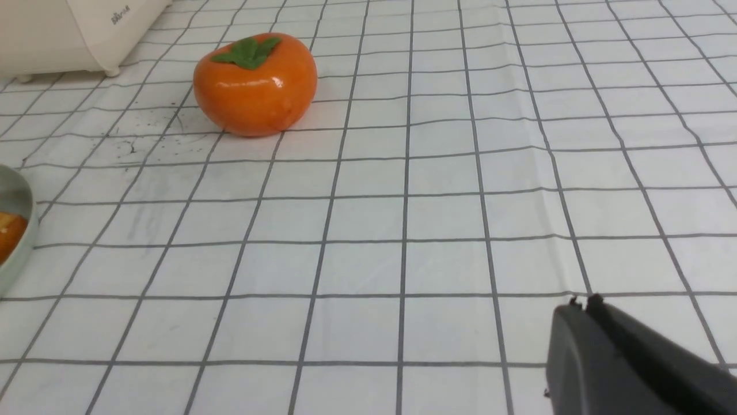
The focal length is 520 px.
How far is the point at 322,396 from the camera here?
238 millimetres

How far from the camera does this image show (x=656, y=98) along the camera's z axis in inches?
15.35

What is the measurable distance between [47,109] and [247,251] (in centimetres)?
29.0

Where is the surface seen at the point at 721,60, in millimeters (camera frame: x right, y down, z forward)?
(274, -125, 420)

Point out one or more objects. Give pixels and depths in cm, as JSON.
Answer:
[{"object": "white checkered table", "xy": [403, 218], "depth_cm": 31.8}]

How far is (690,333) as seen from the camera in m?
0.246

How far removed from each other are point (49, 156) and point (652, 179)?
1.411 ft

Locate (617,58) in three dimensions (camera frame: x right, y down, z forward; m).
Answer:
(0.198, -0.132, 0.437)

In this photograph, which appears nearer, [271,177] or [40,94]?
[271,177]

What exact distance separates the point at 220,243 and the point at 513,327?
0.581 feet

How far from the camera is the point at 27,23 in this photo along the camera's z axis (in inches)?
17.00

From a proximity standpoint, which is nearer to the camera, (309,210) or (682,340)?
(682,340)

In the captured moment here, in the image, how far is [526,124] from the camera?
1.246ft

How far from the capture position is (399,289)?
279mm

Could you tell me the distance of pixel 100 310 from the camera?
288 millimetres

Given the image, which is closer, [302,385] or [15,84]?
[302,385]

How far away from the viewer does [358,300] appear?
0.276 metres

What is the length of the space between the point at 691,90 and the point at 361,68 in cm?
26.2
